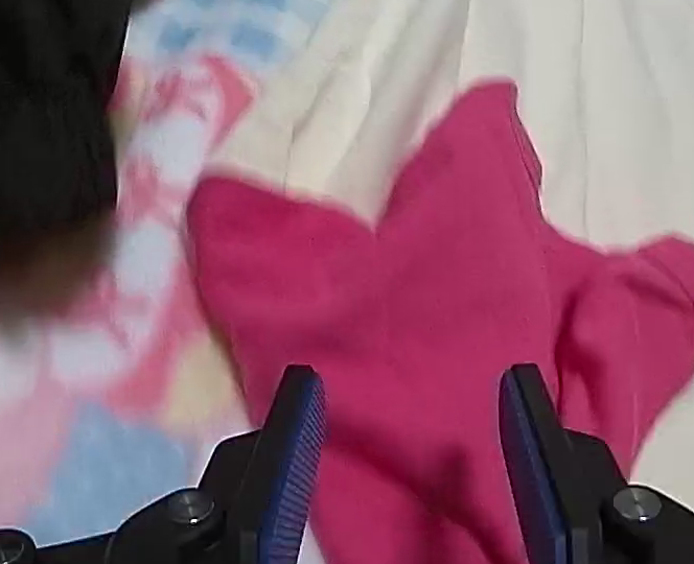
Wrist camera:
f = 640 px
- The magenta garment @ (422, 319) and the cream garment @ (590, 47): distance?
a) 140 millimeters
b) 236 millimeters
c) 83 millimeters
- b)
- Depth reading at the cream garment @ (590, 47)?
a) 1824 millimeters
b) 326 millimeters
c) 579 millimeters
d) 1028 millimeters
- b)
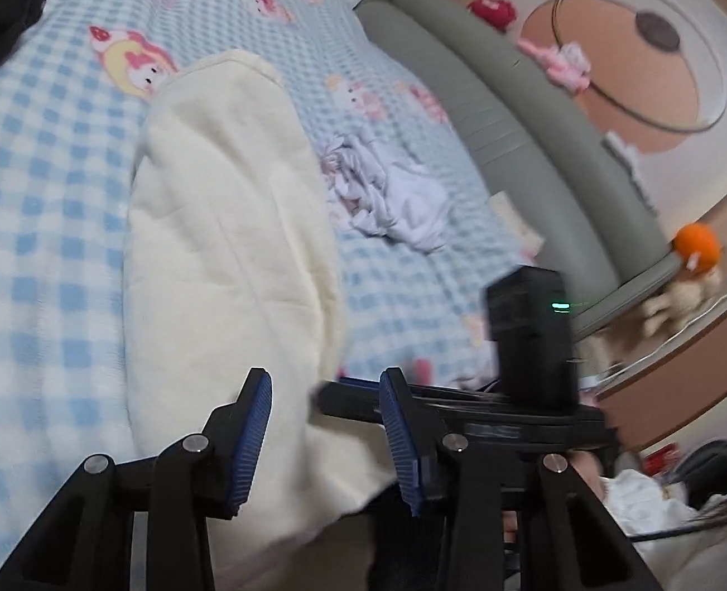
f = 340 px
- The grey padded headboard @ (516, 125) and the cream garment @ (226, 231): distance?
a) 2212 millimeters
b) 1009 millimeters
- b)
- Depth reading at the cream garment @ (226, 231)?
a) 254 millimeters
b) 90 millimeters
c) 180 millimeters
d) 127 millimeters
- c)
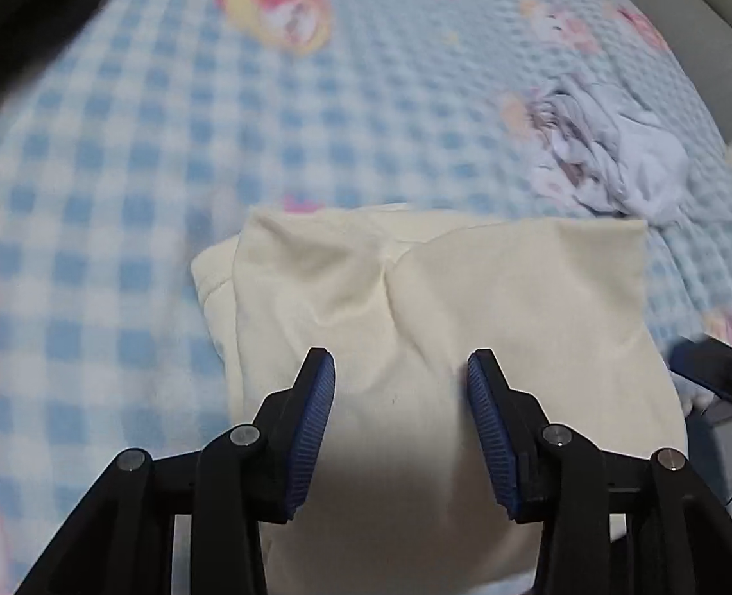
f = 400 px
- The cream garment @ (439, 322) and the crumpled white garment @ (612, 155): distance?
a) 288 millimeters
b) 138 millimeters
c) 96 millimeters
d) 200 millimeters
- a)
- Depth reading at the point at (112, 218)?
a) 73 millimeters
b) 40 millimeters
c) 135 millimeters
d) 22 millimeters
- c)
